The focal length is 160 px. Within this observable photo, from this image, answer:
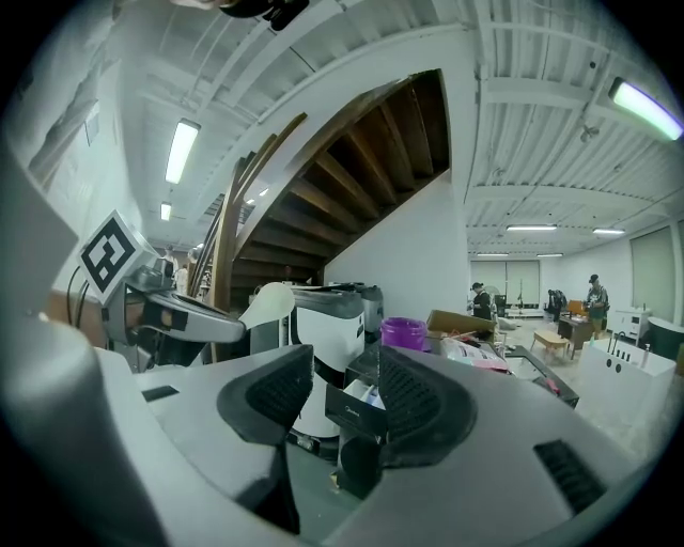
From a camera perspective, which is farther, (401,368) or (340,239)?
(340,239)

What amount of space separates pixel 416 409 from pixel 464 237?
2.553 m

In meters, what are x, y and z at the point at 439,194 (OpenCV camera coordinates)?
(1.170, -0.884, 1.682)

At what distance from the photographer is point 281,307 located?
0.647 feet

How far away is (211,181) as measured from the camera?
6.091ft

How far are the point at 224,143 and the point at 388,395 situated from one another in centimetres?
248.1

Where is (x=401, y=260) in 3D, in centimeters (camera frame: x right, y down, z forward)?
(70.8, -9.7, 188.4)

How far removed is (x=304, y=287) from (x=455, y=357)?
2.872 feet

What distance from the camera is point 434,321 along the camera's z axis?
1226 mm

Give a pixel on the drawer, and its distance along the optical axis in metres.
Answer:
[357, 411], 0.362 metres

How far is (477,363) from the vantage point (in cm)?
40.3

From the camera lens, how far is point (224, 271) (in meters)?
1.327

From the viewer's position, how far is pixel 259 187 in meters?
1.635

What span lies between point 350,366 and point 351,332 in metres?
0.298

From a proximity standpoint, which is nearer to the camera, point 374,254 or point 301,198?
point 301,198

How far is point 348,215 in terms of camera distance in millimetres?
1798

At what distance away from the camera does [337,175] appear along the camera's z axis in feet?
3.884

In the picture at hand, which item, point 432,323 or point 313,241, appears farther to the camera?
point 313,241
